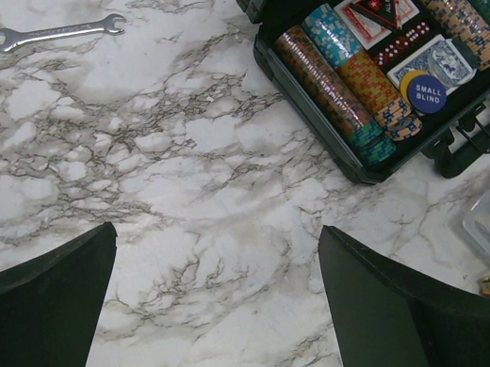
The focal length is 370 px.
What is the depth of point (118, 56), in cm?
43.0
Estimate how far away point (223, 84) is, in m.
0.438
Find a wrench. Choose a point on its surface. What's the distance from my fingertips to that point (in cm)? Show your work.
Where the fingertips would meet: pixel (216, 235), depth ≈ 14.9 cm
Wrench: pixel (15, 39), depth ≈ 42.1 cm
Forward = object depth - fingertip depth = 42.1 - 14.9 = 27.2 cm
Right of the fingertips ≈ -24.4 cm
Down from the fingertips ≈ -19.2 cm
Distance = √(forward² + right² + down²) = √(27.2² + (-24.4)² + (-19.2)²) = 41.3 cm
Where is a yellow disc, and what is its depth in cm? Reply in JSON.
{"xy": [415, 73], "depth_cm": 43.1}
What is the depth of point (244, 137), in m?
0.432
